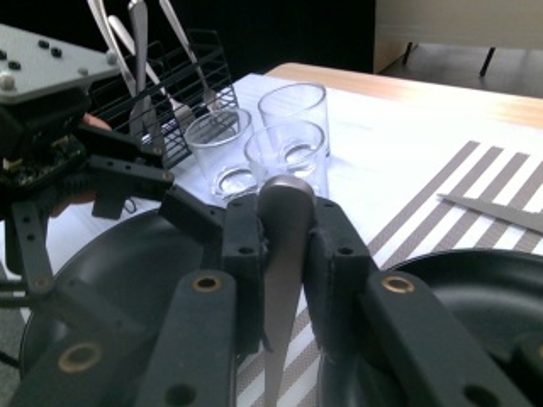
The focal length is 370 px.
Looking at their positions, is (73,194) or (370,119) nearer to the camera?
(73,194)

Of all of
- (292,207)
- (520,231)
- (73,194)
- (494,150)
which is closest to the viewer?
(292,207)

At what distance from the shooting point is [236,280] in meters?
0.08

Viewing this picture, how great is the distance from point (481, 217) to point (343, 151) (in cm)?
16.7

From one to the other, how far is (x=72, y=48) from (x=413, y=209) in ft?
0.99

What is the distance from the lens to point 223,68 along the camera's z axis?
46.5cm

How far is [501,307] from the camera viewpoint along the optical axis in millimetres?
255

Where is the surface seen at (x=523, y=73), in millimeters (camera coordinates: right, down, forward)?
(1100, -569, 1678)

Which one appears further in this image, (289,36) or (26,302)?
(289,36)

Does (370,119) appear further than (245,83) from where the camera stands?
No

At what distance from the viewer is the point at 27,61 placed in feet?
0.46

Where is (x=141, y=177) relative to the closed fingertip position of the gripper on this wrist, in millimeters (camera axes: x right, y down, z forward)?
(-76, -21, 95)

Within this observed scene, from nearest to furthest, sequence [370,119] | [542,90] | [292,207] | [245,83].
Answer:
[292,207] < [370,119] < [245,83] < [542,90]

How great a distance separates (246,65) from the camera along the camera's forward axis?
61.80 inches

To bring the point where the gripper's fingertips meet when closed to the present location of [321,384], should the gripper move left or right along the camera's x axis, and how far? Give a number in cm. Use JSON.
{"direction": "right", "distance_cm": 2.9}

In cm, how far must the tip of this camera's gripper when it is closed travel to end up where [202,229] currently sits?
11.7

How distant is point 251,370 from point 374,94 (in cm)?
45.5

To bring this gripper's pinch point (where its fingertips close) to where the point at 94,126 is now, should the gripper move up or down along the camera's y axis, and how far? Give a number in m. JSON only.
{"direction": "up", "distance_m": 0.051}

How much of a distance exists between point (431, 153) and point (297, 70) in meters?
0.38

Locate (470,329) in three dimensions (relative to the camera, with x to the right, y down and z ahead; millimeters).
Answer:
(130, 83, 250)

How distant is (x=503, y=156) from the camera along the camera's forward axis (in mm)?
379

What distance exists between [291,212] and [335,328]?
29mm

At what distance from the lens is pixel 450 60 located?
193.8cm

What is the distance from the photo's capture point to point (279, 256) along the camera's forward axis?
10.1cm

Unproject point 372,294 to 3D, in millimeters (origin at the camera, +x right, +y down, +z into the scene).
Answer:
(19, 17, 70)

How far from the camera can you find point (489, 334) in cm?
24.5

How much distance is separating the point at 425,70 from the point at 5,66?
2.08m
